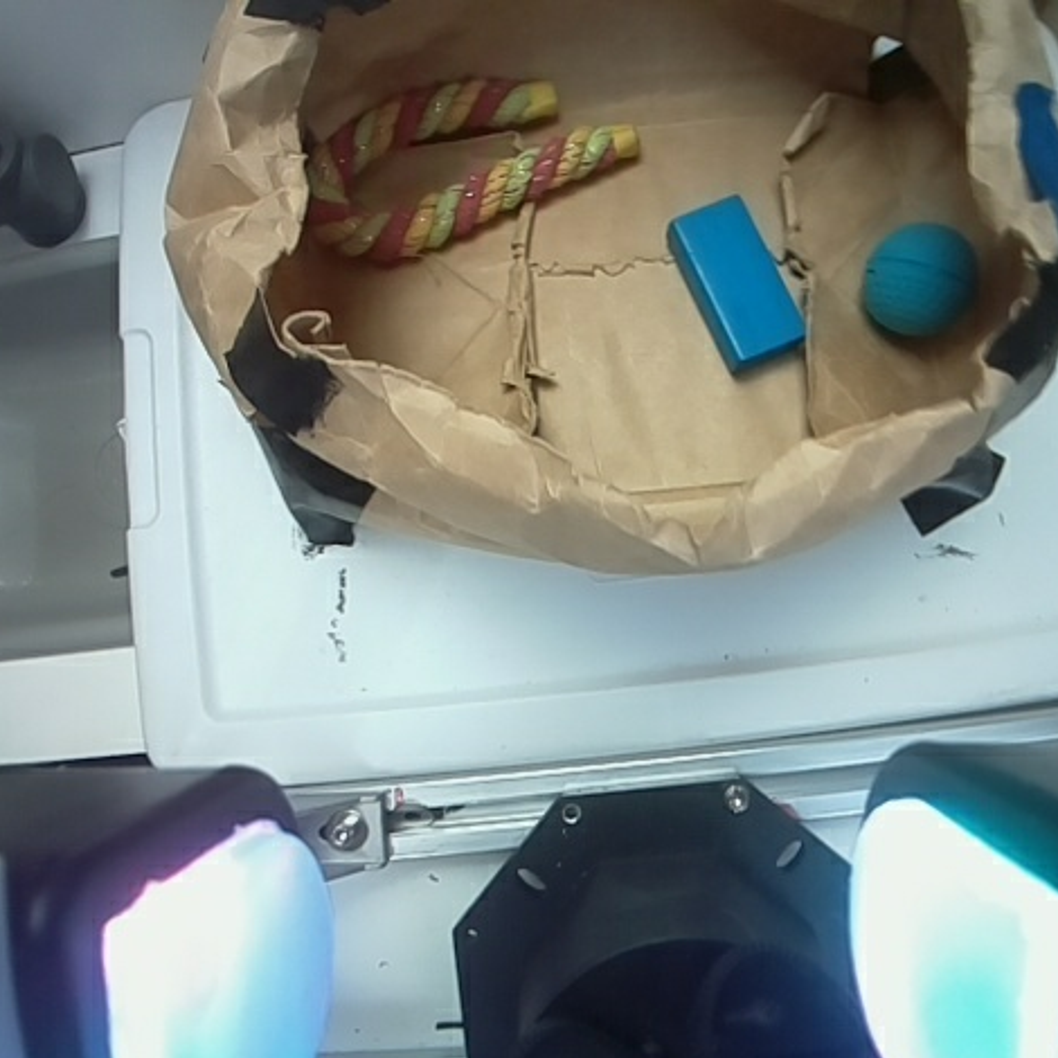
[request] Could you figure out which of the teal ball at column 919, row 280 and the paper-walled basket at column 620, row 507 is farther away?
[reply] The teal ball
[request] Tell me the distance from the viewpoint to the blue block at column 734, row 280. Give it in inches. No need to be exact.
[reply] Roughly 11 in
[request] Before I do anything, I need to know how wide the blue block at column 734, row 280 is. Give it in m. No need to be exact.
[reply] Roughly 0.03 m
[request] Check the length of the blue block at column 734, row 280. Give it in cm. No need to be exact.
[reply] Roughly 6 cm
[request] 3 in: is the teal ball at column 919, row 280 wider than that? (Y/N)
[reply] N
